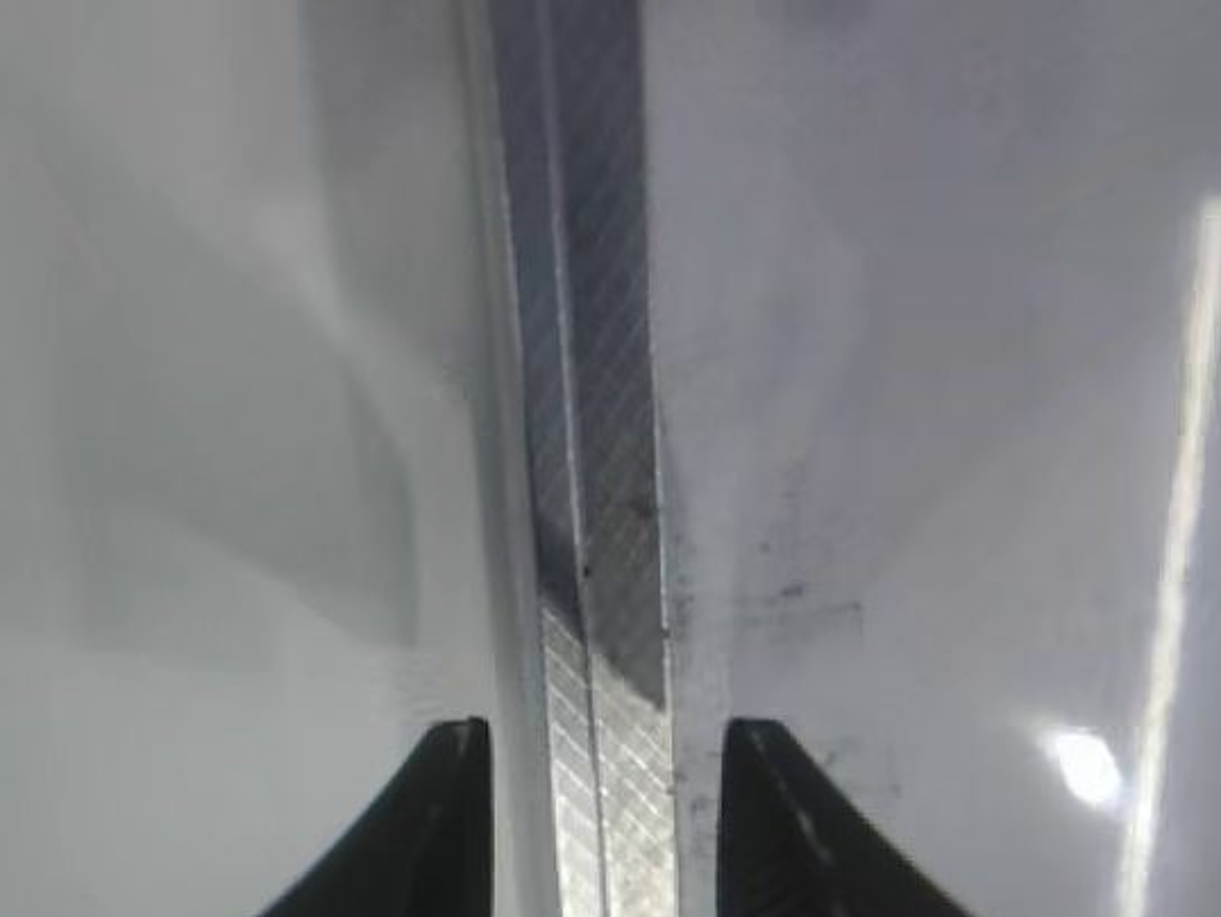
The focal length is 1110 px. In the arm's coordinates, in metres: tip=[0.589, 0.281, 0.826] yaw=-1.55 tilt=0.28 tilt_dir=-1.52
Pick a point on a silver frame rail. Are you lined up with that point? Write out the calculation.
Silver frame rail: pixel (600, 566)
Spot straight below the gripper: (567, 715)
Error right in the image: about 0.004 m
Error up in the image: about 0.019 m
Image right, in the arm's axes = (cos(yaw), sin(yaw)) = (cos(-1.55), sin(-1.55)) = (0.021, -1.000)
Image up, in the arm's axes = (-sin(yaw), cos(yaw)) = (1.000, 0.021)
Move = error right * image right + error up * image up = 0.004 * (0.021, -1.000) + 0.019 * (1.000, 0.021) = (0.019, -0.004) m
New position = tip + move = (0.589, 0.281) + (0.019, -0.004) = (0.608, 0.277) m
Distance to move = sqrt(0.019^2 + (-0.004)^2) = 0.019 m
Lined up (within 0.02 m)? 0.019 < 0.02, so yes
